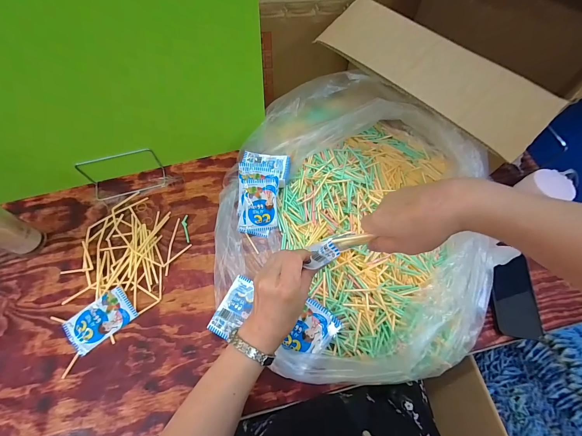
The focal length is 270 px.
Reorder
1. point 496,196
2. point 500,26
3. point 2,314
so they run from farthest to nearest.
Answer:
point 500,26
point 2,314
point 496,196

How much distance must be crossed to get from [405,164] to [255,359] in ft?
1.61

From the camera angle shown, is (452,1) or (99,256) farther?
(452,1)

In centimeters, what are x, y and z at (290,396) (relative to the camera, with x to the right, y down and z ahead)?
(-0.1, 29.3, 44.5)

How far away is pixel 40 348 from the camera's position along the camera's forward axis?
470 millimetres

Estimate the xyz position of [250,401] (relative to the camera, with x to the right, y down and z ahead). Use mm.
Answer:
(-65, 298, 440)

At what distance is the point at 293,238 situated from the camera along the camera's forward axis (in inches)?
21.70

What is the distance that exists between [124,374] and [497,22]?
1.03 metres

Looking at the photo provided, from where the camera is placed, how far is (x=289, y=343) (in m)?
0.46

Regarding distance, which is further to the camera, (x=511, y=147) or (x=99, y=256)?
(x=99, y=256)

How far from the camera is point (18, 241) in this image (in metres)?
0.50

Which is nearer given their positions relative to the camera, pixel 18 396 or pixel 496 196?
pixel 496 196

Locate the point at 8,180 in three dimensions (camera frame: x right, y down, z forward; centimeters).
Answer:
(-59.0, -7.8, 56.7)

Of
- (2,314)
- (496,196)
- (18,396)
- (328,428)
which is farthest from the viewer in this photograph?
(2,314)

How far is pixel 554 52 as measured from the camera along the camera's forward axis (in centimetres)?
54.7

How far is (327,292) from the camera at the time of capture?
1.599 feet

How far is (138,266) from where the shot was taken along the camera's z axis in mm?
521

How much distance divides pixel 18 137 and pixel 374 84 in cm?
71.6

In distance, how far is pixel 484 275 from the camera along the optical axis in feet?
1.54

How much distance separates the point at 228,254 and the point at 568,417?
891 millimetres

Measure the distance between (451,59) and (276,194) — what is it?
14.92 inches

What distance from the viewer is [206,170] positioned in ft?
2.09

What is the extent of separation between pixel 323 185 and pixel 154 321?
40.7cm
